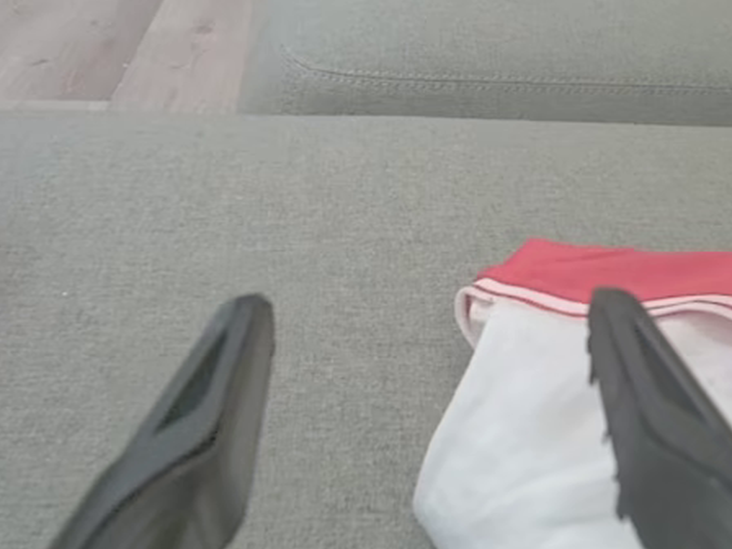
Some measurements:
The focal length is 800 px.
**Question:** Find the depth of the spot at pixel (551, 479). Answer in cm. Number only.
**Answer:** 19.6

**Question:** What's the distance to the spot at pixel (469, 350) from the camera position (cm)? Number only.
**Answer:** 27.6

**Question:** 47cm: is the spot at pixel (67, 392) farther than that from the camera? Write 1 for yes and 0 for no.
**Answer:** 0

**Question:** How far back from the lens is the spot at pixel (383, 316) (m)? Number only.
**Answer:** 0.290

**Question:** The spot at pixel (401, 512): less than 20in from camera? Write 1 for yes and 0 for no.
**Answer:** 1

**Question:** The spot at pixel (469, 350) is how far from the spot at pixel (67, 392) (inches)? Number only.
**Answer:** 5.2

